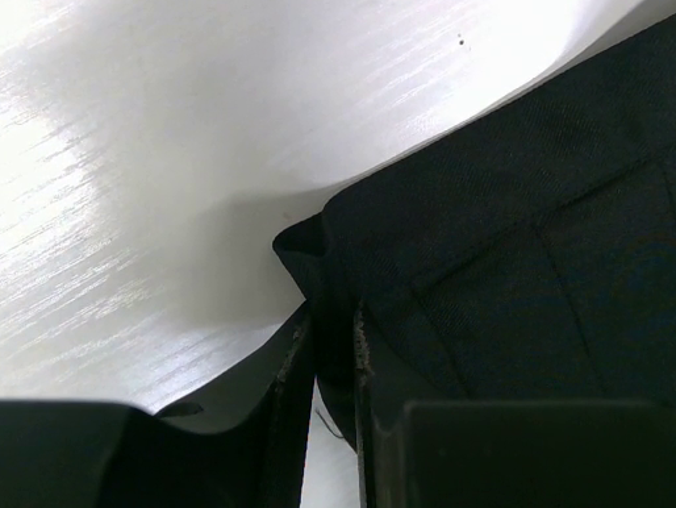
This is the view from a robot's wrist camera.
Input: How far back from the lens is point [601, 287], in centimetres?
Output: In this image, the depth of point [601, 287] is roughly 17.6 centimetres.
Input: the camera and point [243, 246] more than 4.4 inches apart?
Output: yes
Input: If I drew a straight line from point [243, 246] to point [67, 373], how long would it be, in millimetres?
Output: distance from point [243, 246] to point [67, 373] is roughly 58 millimetres
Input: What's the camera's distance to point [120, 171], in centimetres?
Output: Point [120, 171] sits 12.6 centimetres from the camera.
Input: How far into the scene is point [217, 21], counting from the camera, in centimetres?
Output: Point [217, 21] has a depth from the camera of 12.0 centimetres.
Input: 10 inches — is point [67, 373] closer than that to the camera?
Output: yes
